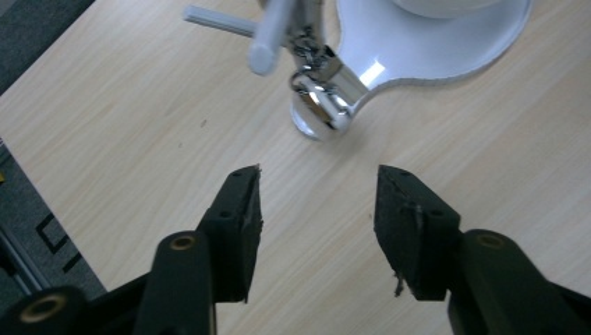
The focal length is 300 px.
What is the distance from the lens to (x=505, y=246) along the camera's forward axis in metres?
0.065

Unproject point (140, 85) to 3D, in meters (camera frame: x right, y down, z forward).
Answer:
(-0.169, -0.089, 0.328)

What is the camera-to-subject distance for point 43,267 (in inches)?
42.59

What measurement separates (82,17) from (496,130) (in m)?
0.457

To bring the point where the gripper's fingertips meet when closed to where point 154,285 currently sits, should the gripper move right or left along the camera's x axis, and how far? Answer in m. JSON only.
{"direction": "left", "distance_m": 0.036}

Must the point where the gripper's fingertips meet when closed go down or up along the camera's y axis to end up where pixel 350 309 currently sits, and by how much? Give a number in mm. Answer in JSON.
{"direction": "down", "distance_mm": 119}

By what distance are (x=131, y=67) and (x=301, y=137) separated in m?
0.207

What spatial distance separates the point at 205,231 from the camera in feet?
0.237

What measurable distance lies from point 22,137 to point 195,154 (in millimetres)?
216

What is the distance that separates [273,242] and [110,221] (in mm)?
177

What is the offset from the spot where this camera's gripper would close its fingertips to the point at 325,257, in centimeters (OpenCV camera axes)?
(1.8, 7.5, 16.5)

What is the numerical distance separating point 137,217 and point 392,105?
27.9cm

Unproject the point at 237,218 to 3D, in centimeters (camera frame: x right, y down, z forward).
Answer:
(-1.4, 1.2, 7.3)

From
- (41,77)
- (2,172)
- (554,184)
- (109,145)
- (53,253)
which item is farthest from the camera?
(2,172)

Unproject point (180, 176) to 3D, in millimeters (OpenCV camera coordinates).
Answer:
(-118, 9, 309)

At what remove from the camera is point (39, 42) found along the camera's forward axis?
1.213 metres

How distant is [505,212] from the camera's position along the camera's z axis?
0.259 m

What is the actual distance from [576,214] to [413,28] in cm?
21.0

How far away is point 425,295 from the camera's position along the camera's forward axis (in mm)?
75

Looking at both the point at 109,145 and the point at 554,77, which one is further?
the point at 109,145

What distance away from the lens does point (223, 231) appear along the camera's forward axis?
7.1cm

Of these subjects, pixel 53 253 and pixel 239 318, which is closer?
pixel 239 318

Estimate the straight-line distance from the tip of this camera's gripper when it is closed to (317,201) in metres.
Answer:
0.173

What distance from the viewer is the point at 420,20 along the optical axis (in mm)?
274

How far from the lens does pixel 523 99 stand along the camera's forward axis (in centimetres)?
26.6

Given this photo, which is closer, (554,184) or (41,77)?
(554,184)

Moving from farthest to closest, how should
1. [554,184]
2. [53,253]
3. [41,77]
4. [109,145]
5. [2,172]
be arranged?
[2,172], [53,253], [41,77], [109,145], [554,184]
